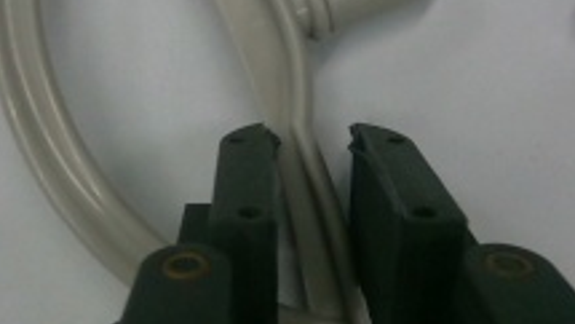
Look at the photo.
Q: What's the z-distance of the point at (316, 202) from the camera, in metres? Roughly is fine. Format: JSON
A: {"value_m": 0.09}
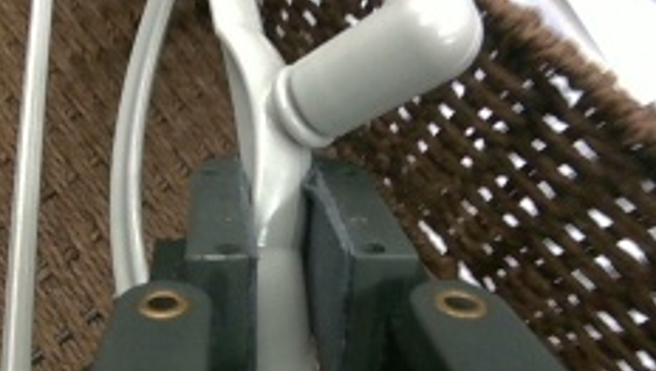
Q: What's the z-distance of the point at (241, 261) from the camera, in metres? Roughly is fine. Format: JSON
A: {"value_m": 0.08}
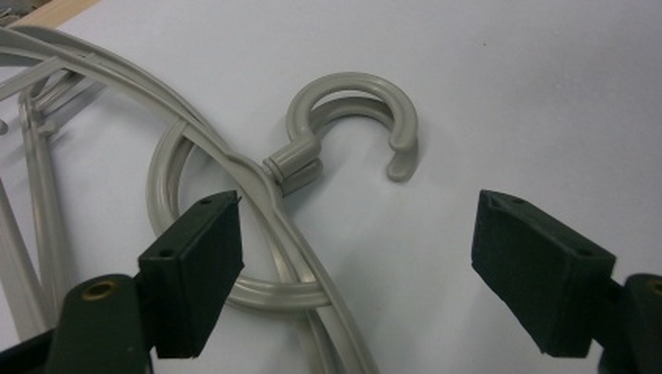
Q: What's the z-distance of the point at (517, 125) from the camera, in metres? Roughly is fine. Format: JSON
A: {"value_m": 0.18}
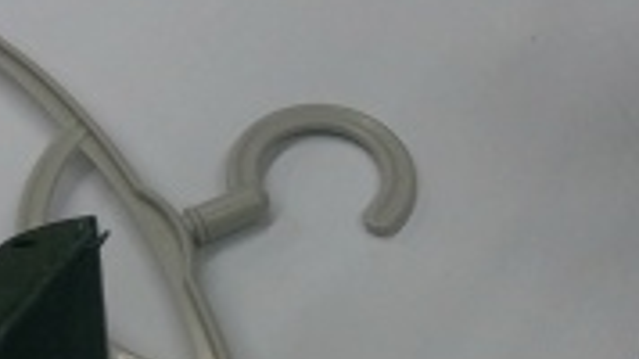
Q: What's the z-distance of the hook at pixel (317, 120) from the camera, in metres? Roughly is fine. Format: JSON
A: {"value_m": 0.29}
